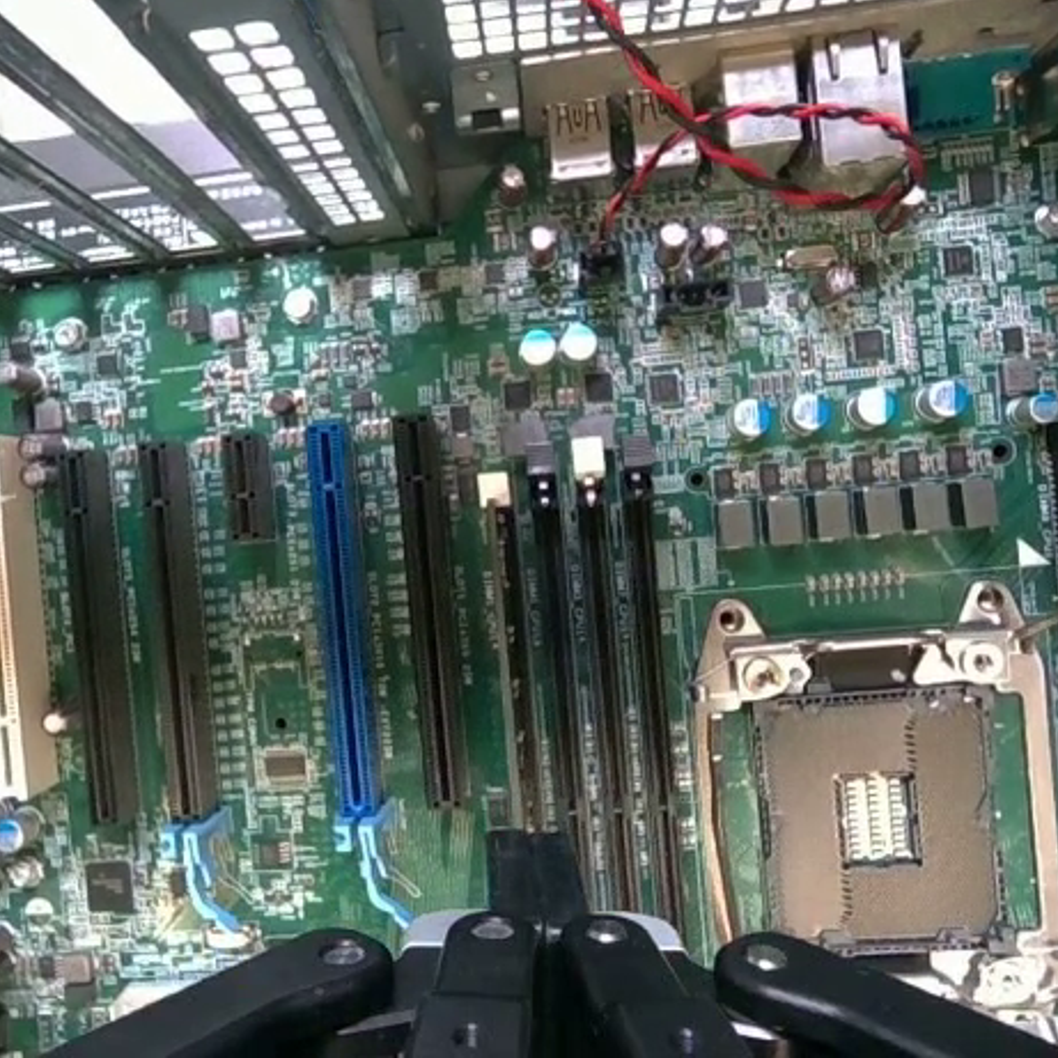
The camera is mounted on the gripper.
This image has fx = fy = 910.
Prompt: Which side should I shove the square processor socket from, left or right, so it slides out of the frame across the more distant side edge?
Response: right

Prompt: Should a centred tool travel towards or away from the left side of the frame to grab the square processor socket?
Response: away from

